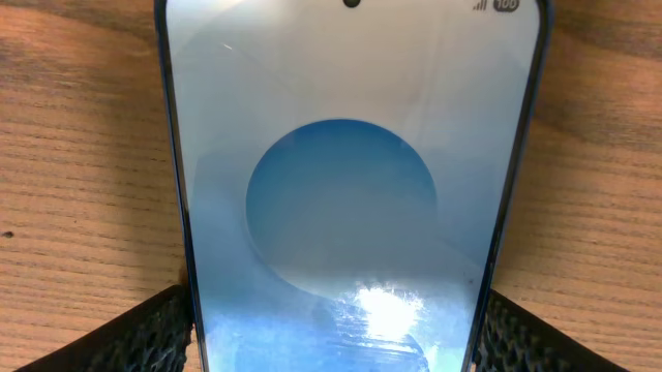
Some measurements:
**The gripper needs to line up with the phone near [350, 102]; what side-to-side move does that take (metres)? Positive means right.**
0.004

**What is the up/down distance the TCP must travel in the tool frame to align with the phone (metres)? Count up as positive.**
0.057

